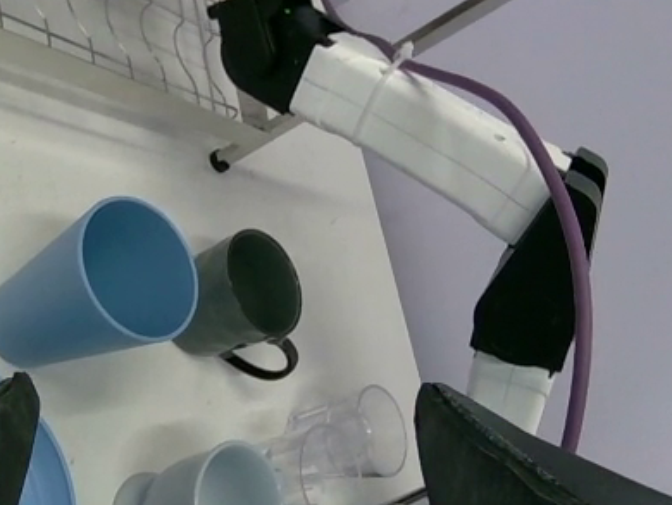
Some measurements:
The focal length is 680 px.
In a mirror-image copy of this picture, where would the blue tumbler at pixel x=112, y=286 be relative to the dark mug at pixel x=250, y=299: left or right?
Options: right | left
right

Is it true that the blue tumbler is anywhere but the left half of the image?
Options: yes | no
no

